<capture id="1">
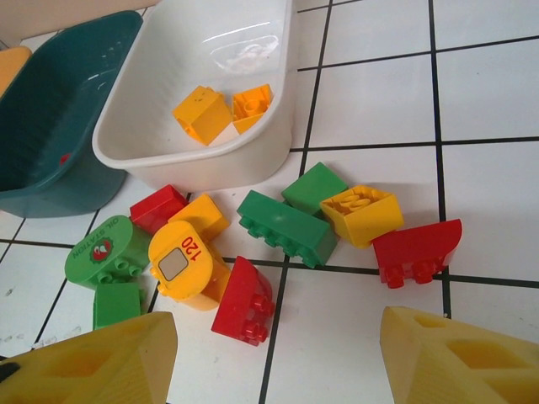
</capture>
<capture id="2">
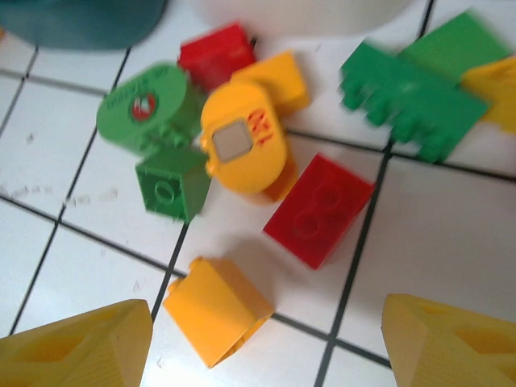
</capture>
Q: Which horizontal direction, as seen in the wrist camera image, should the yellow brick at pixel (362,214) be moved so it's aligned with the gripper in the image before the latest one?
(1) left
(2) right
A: 1
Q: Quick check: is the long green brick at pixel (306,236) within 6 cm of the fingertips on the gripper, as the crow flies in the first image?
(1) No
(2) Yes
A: 1
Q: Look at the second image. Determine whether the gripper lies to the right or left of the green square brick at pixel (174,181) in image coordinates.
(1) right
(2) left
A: 1
